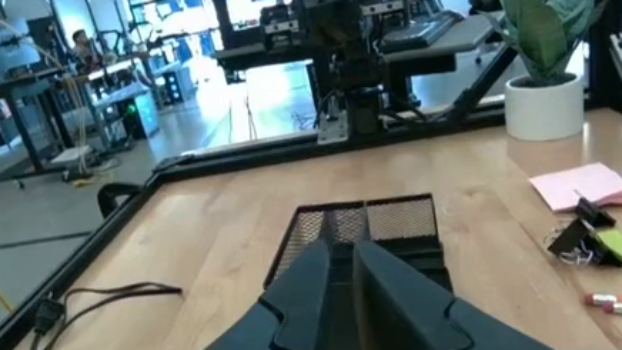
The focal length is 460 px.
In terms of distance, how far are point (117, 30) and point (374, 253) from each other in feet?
17.81

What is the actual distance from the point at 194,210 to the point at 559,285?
457mm

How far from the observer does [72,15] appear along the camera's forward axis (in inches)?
192.80

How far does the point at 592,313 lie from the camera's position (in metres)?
0.33

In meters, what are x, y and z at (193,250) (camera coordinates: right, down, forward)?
(-0.138, 0.088, 0.535)

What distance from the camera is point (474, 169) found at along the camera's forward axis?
23.30 inches

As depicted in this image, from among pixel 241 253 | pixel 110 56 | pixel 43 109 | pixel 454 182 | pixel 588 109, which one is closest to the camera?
pixel 241 253

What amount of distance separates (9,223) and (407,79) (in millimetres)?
3330

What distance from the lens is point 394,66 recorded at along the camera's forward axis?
3.648ft

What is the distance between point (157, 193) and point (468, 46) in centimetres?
77.1

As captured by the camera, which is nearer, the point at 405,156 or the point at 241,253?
the point at 241,253

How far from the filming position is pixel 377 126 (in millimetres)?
751

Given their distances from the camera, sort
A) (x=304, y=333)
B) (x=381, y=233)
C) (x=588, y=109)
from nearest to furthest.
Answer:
(x=304, y=333), (x=381, y=233), (x=588, y=109)

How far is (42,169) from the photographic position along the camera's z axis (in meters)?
4.12

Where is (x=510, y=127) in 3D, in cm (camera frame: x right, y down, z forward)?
(28.2, -6.7, 66.6)

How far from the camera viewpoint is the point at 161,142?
4.20 metres

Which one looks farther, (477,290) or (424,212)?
(424,212)

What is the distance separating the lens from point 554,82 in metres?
0.64

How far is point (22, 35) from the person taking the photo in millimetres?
3960

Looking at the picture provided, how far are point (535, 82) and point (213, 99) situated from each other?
4.86m

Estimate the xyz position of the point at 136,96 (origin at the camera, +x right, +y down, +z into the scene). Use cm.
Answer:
(-176.3, -79.1, 458.5)

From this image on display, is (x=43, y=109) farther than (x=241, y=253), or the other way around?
(x=43, y=109)

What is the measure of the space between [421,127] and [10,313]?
593 mm
